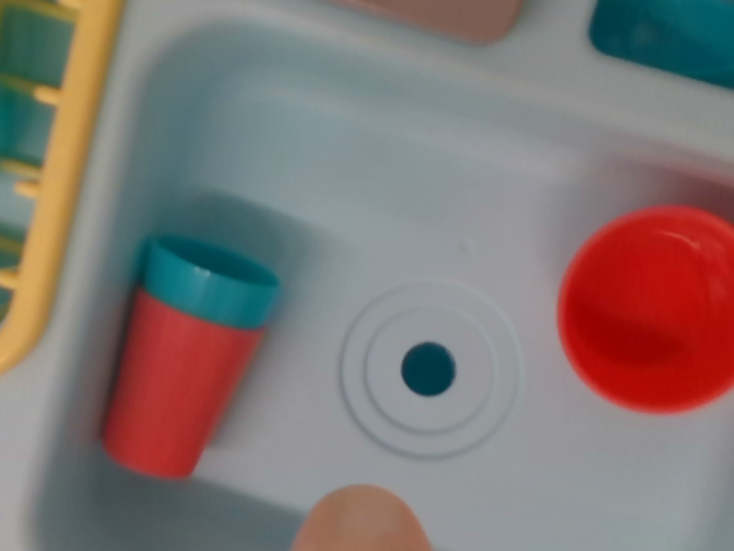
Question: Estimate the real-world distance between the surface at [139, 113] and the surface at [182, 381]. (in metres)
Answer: 0.08

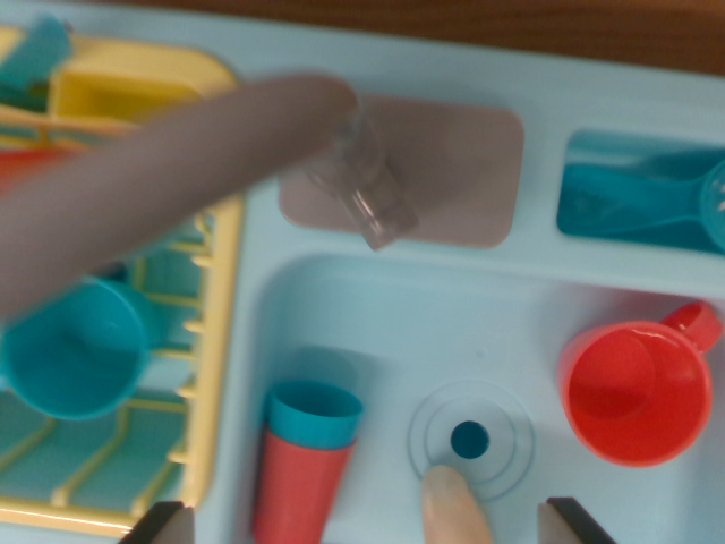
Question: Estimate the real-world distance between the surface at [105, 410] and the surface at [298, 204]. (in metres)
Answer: 0.11

